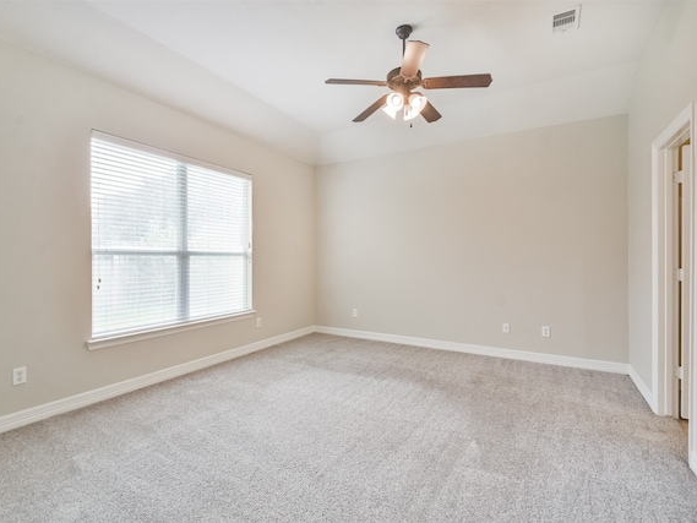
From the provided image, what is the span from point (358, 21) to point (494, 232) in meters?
2.74

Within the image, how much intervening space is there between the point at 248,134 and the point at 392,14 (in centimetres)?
232

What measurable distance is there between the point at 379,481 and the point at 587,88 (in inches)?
157

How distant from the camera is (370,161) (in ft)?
16.2

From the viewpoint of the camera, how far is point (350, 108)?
401cm

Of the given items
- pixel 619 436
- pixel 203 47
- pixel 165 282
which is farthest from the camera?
pixel 165 282

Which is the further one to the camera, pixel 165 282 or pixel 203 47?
pixel 165 282

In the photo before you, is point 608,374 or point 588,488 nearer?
point 588,488

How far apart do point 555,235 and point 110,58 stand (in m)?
4.61

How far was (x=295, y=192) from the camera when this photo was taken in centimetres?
503

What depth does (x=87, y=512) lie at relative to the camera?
1.57 metres

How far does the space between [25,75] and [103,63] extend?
0.53m

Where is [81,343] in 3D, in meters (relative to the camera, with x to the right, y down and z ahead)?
(-2.19, 0.67, 2.71)

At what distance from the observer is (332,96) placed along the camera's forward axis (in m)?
3.70

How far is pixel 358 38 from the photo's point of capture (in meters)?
2.71

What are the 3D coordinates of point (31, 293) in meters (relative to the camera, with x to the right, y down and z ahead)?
(-2.34, 0.23, 2.44)

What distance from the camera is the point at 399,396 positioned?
9.67 feet

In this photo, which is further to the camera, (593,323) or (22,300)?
(593,323)

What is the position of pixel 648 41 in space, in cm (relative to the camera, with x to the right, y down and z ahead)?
(243, -179, 270)

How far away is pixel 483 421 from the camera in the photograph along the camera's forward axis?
2469 mm

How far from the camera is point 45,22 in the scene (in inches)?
89.7

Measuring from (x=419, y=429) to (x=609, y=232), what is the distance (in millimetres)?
2947

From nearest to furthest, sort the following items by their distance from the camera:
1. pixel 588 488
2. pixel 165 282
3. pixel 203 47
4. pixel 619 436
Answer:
1. pixel 588 488
2. pixel 619 436
3. pixel 203 47
4. pixel 165 282
